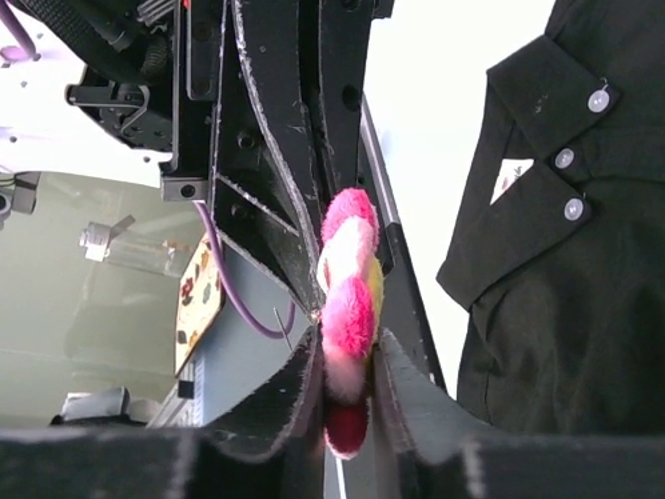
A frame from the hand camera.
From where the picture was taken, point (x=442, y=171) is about 40.3 centimeters away.
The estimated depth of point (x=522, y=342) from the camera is 28.6 centimeters.
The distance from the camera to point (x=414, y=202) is 42.7 centimeters.
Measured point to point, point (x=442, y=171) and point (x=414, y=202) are 3.7 centimeters apart.
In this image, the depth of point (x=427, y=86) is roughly 45.3 centimeters.
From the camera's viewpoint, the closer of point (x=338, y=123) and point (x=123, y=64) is point (x=338, y=123).
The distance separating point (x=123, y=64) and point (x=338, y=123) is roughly 13.7 centimeters.
